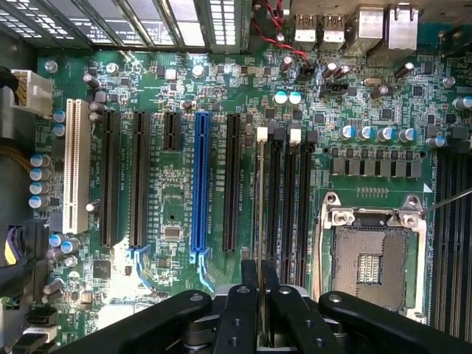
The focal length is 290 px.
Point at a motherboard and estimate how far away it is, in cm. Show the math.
Position in the image: (217, 161)
Endpoints: (34, 198), (433, 192)
Span in the image = √((433 − 34)² + (198 − 192)²) = 399 px
True span ≈ 26.7 cm
Distance = focal length × true span / span in the image = 290 × 26.7 / 399 = 19.4 cm
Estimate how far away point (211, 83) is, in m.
0.20
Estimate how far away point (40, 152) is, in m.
0.20
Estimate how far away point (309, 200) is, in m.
0.20
